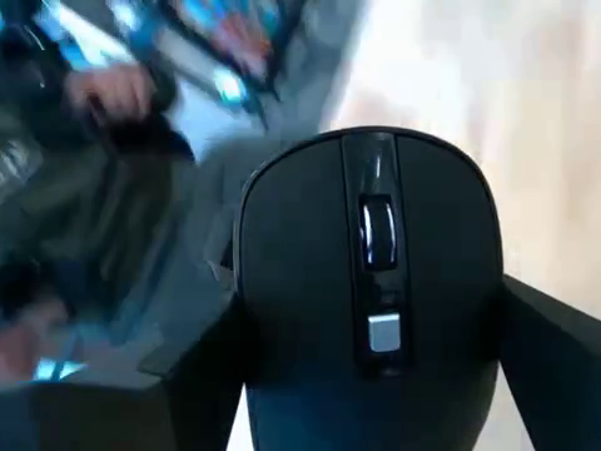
Find the distance between the black computer mouse located at column 367, row 262 and the camera.
Roughly 3 in.
Is the spot at pixel column 572, row 95 more than 10 in from where the picture was taken? True or false?
False.
Give an estimate of the distance between the black computer mouse located at column 367, row 262 and the spot at pixel column 555, row 97.
Roughly 7 in.
Does the spot at pixel column 555, row 97 fall at a range of less than 10 in from the camera? True or false?
True.
Which sits further from the lens, the spot at pixel column 599, row 258 or the spot at pixel column 262, row 317?
The spot at pixel column 599, row 258.
